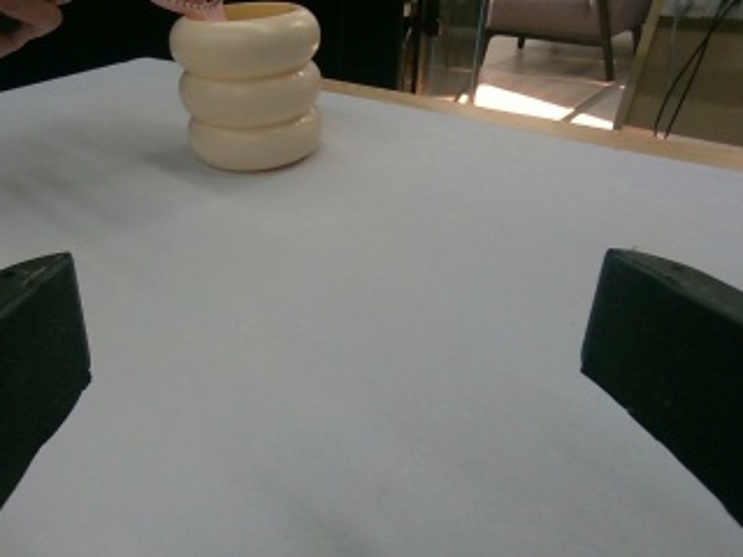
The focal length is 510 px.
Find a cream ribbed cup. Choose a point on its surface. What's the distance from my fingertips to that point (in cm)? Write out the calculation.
Where the fingertips would meet: at (338, 307), depth ≈ 11.2 cm
Cream ribbed cup: at (251, 87), depth ≈ 33.0 cm
Forward = object depth - fingertip depth = 33.0 - 11.2 = 21.8 cm
Right of the fingertips ≈ -3.9 cm
Down from the fingertips ≈ -13.2 cm
Total distance = √(forward² + right² + down²) = √(21.8² + (-3.9)² + (-13.2)²) = 25.8 cm
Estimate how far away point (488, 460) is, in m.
0.166
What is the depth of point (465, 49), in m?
1.911
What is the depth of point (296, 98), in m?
0.341
